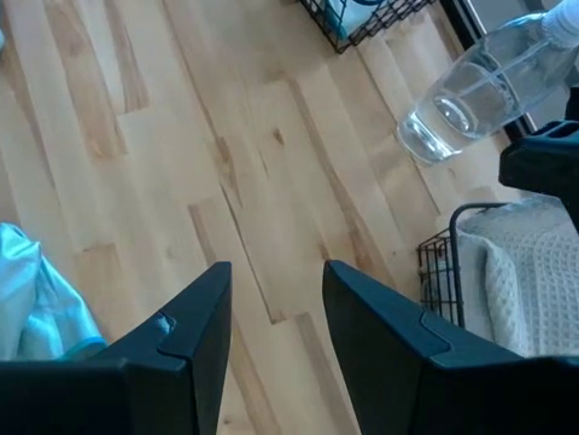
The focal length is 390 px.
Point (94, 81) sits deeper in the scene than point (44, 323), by 0.078 metres.
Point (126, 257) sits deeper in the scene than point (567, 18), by 0.121 metres.
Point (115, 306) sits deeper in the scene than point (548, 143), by 0.233 metres.
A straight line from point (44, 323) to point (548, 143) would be 0.427 metres long.
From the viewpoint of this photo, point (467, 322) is 0.363 metres away.
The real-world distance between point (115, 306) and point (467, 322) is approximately 0.344 metres.
